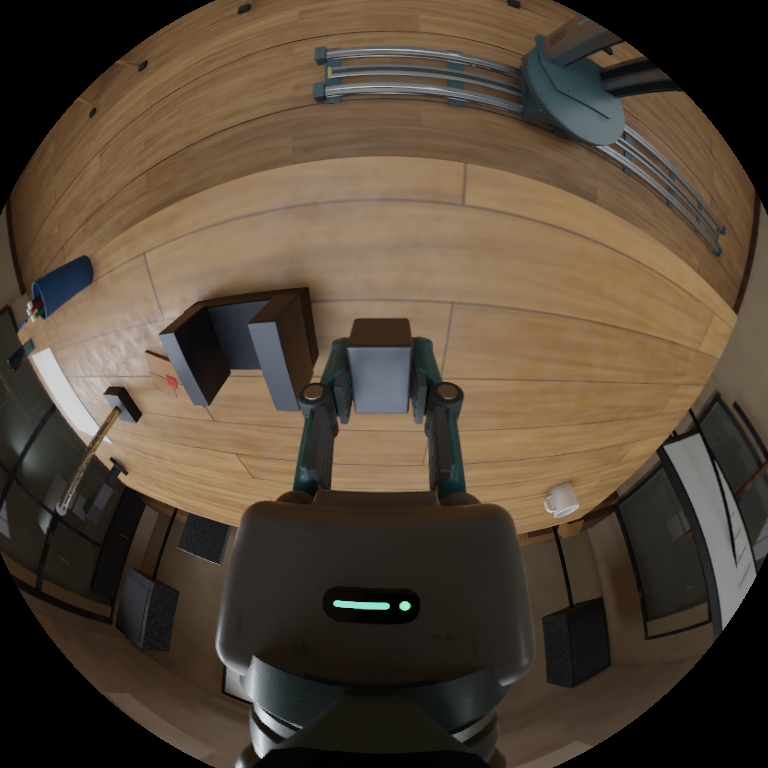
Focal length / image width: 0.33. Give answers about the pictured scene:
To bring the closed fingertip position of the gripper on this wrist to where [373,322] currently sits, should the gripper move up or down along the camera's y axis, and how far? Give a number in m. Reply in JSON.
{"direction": "up", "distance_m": 0.024}

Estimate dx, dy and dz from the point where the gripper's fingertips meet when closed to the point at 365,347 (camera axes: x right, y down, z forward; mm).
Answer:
(-7, -8, -26)

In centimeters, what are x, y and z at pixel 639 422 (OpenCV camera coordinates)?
(73.2, 11.0, 45.2)

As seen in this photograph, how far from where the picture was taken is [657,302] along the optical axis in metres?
0.242

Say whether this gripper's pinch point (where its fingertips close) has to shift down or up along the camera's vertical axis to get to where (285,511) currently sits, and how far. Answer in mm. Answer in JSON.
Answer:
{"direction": "down", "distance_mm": 38}

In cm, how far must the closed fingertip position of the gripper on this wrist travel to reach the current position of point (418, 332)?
19.7

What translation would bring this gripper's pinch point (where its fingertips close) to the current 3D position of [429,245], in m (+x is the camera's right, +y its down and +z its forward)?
(0.051, -0.144, 0.110)

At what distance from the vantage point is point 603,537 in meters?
2.553

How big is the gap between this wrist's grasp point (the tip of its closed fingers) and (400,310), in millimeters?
184

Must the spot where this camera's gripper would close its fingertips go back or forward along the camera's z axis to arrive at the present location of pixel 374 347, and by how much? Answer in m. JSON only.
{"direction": "back", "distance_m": 0.026}

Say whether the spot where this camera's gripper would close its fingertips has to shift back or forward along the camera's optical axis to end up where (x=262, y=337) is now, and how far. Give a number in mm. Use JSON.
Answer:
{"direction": "forward", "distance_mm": 69}

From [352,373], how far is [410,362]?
2.8 cm

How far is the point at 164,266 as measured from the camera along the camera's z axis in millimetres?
239

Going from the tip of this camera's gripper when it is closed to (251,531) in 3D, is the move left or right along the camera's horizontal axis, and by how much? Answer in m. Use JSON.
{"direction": "left", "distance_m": 0.030}

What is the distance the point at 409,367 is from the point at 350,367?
0.027 m

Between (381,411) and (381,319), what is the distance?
4.9 centimetres

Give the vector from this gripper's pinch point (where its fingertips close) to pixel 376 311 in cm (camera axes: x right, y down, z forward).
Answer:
(-0.8, -8.1, 16.4)

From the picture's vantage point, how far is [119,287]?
24.3cm

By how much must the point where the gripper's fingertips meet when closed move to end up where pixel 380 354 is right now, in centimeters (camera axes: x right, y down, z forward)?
(0.0, -0.5, -2.4)

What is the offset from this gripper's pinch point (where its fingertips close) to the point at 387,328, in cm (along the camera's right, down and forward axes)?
(0.3, -1.9, -1.5)
